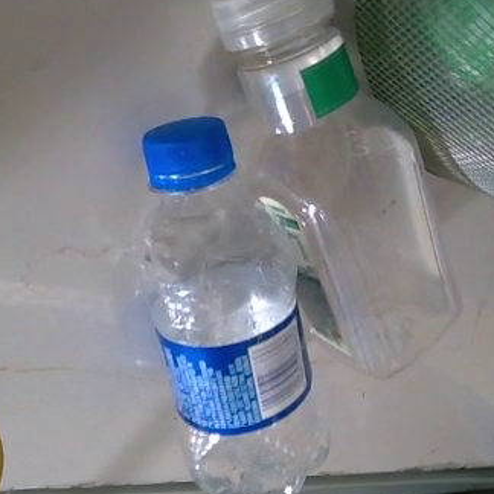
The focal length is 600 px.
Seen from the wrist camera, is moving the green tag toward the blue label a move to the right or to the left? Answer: left
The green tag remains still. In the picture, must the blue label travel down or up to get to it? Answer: up
